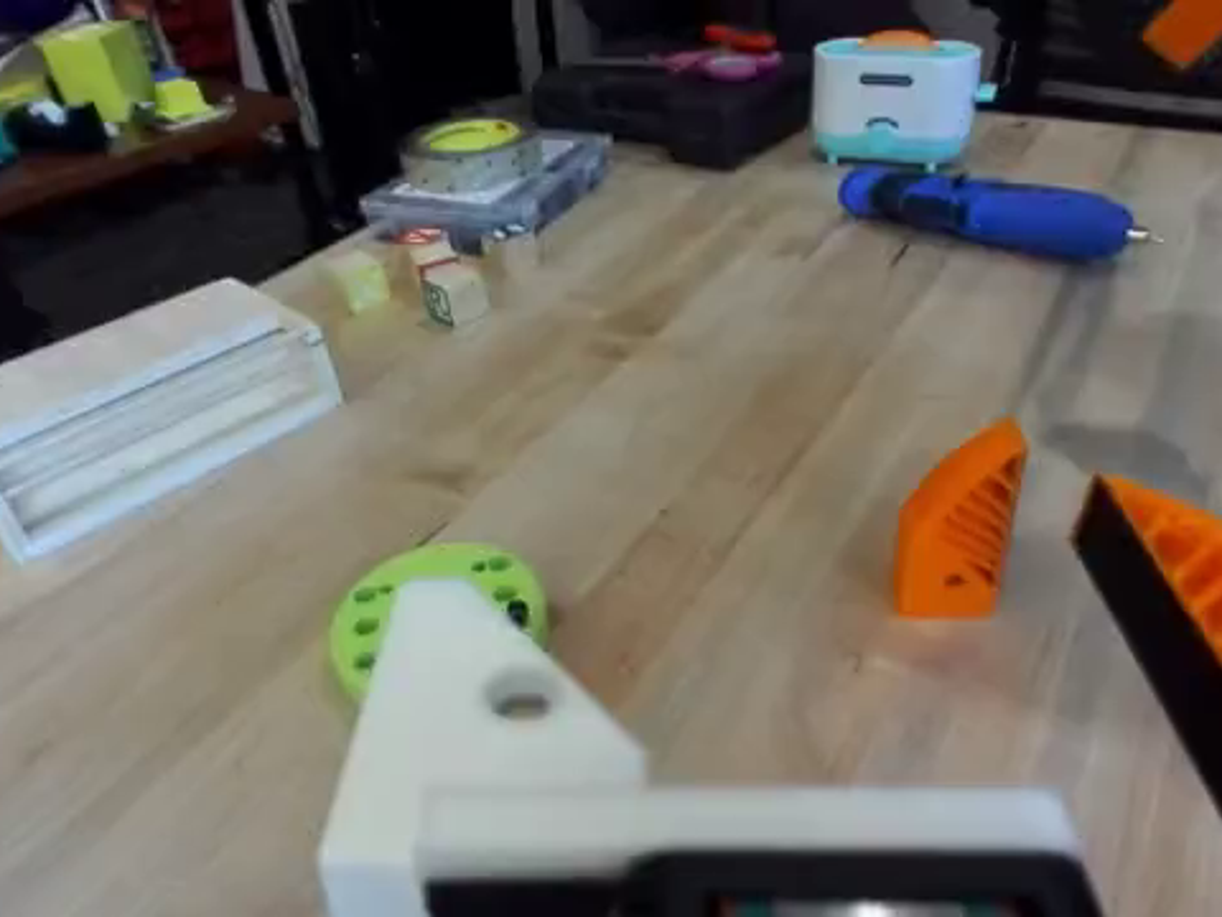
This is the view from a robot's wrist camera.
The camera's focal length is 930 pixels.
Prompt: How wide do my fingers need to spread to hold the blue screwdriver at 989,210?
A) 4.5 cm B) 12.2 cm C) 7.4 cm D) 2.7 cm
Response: A) 4.5 cm

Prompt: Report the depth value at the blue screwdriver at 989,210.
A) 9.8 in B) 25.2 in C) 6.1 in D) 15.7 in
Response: B) 25.2 in

